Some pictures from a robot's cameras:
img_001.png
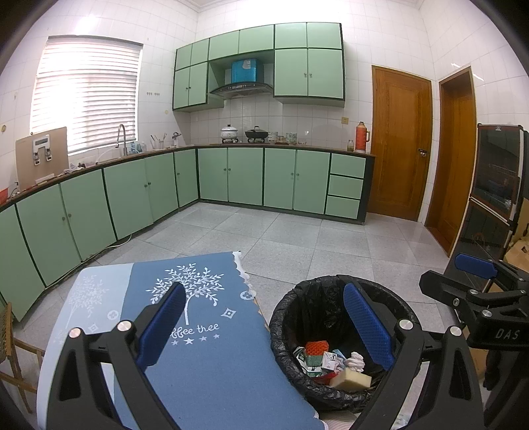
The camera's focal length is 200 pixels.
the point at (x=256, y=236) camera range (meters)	1.8
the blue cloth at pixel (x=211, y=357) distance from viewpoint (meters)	0.3
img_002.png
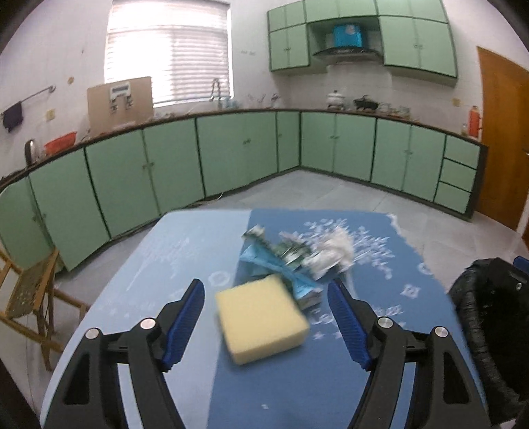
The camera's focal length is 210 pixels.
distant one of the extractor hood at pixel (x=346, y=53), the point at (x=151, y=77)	extractor hood at pixel (x=346, y=53)
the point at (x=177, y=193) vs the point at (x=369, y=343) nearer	point at (x=369, y=343)
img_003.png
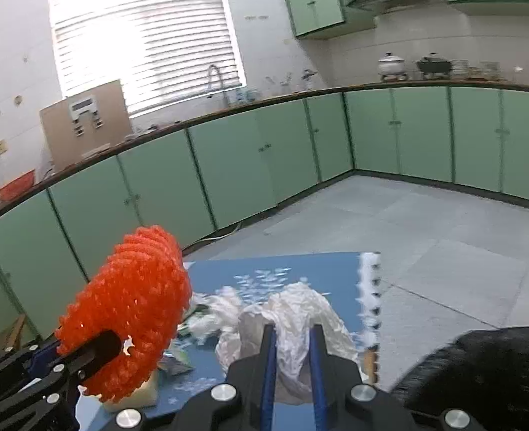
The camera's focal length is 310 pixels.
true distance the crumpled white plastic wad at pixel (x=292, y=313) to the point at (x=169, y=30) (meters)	2.5
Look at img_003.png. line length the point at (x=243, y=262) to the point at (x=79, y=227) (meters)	1.3
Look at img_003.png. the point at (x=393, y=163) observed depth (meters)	2.2
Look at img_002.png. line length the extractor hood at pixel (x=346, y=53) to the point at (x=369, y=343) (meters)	2.5
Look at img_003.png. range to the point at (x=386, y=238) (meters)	1.5
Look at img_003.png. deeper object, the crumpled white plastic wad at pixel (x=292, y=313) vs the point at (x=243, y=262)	point at (x=243, y=262)
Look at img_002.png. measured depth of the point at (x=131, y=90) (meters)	1.2
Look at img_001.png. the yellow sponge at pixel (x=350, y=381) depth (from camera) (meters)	0.3
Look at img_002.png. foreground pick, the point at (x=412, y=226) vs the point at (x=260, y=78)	point at (x=412, y=226)
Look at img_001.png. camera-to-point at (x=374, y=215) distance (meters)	2.4
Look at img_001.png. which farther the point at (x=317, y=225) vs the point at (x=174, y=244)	point at (x=317, y=225)
